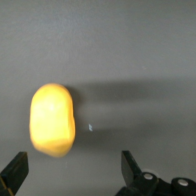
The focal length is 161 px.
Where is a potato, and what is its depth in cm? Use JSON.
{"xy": [51, 120], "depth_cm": 18.6}
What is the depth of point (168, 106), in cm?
23.1
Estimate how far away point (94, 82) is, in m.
0.23
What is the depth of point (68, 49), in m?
0.22
